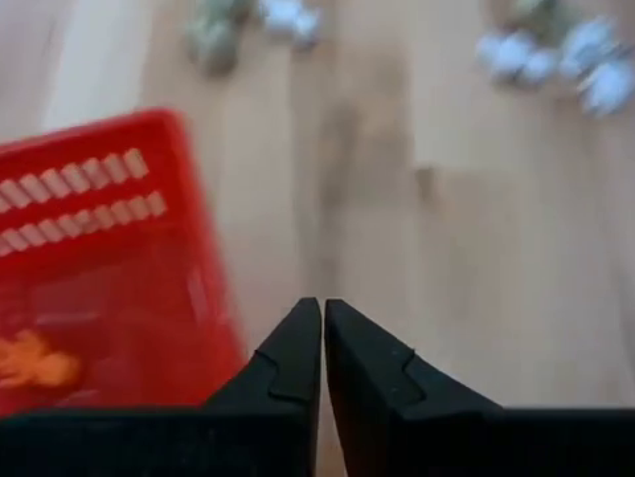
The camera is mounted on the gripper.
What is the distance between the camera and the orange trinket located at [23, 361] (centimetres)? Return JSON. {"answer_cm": 15.0}
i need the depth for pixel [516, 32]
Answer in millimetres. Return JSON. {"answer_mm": 228}
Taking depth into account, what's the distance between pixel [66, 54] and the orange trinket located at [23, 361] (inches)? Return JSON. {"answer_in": 5.9}
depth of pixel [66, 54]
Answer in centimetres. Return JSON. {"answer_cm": 20.5}
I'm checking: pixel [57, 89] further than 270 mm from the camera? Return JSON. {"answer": false}
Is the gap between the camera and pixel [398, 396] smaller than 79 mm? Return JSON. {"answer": true}
